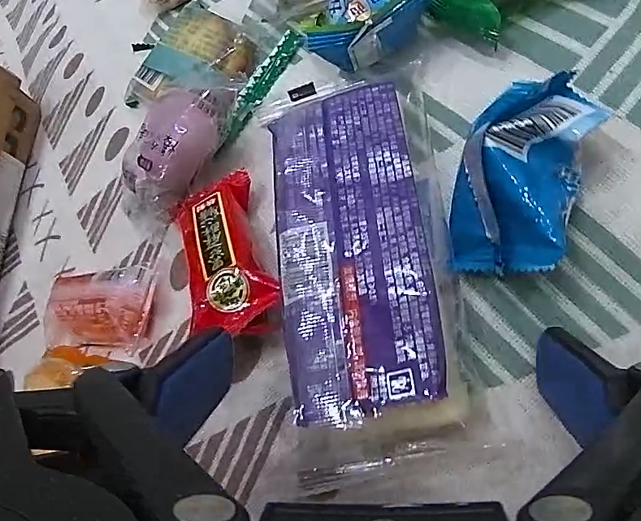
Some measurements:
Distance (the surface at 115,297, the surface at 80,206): 8 cm
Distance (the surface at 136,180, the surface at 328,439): 13 cm
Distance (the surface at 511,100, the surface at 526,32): 5 cm
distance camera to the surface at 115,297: 22 cm
